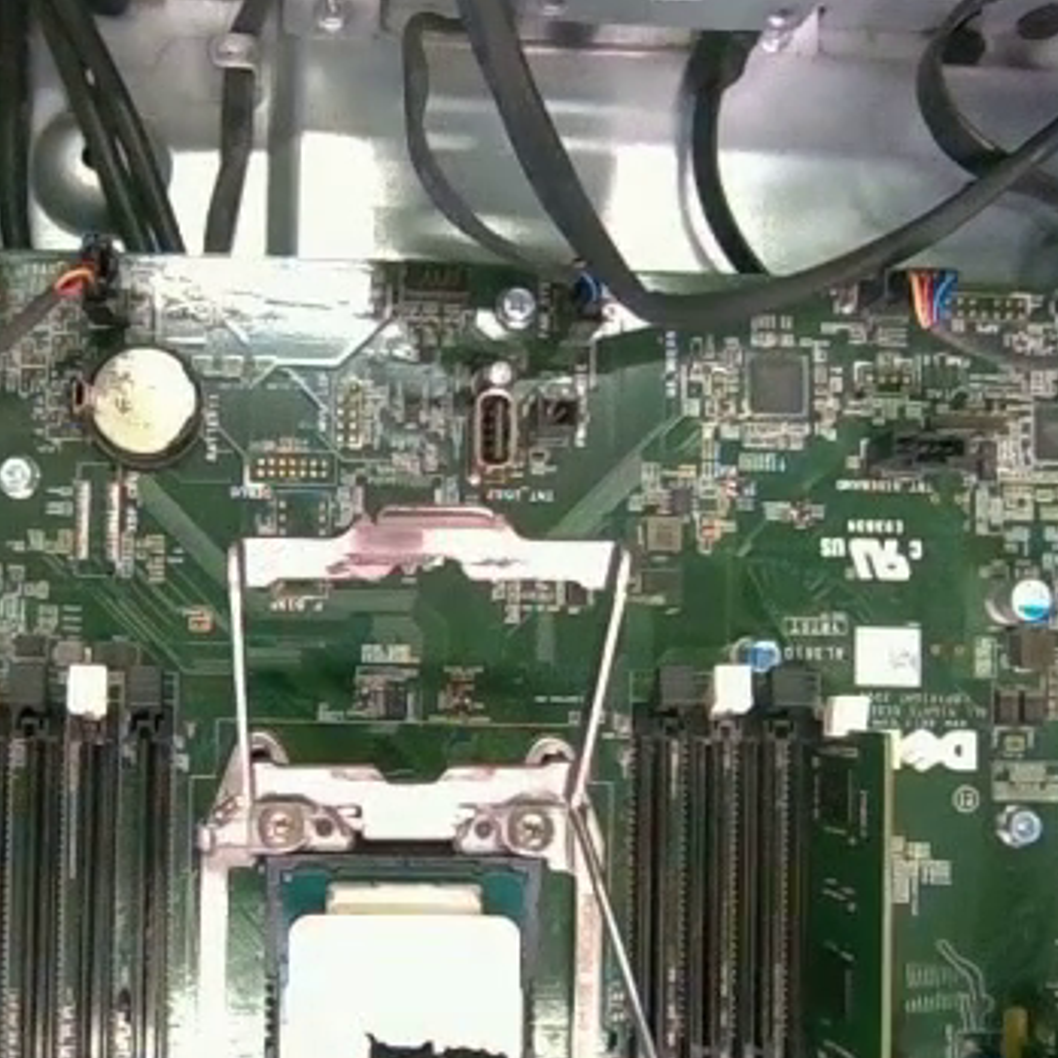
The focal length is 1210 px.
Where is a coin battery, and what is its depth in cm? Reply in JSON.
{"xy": [138, 405], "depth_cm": 22.7}
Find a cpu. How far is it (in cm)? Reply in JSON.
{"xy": [381, 995], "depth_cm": 22.1}
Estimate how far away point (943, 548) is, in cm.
23.9
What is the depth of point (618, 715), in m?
0.234
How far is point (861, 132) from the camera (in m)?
0.256
